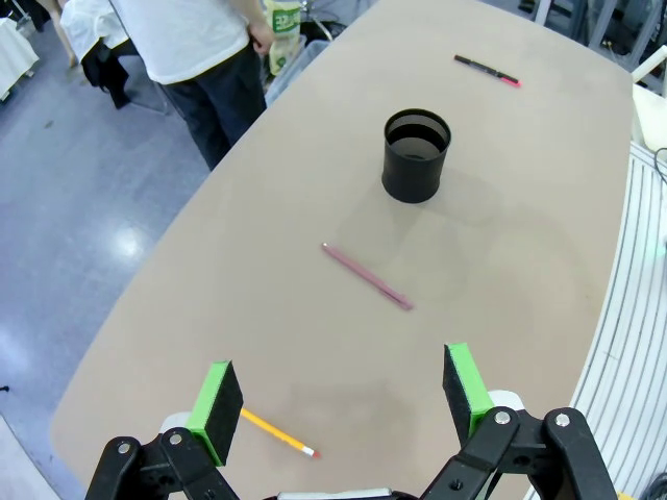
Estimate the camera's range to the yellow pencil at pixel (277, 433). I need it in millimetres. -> Approximately 404 millimetres.
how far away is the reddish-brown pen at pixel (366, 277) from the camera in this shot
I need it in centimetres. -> About 47.2 centimetres.
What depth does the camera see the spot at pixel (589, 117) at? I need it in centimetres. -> Depth: 55.1 centimetres.
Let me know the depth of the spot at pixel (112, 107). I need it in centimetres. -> It's roughly 209.3 centimetres from the lens.
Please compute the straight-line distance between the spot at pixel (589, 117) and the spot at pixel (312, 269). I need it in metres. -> My estimate is 0.569 metres.
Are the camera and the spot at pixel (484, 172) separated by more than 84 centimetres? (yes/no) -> no
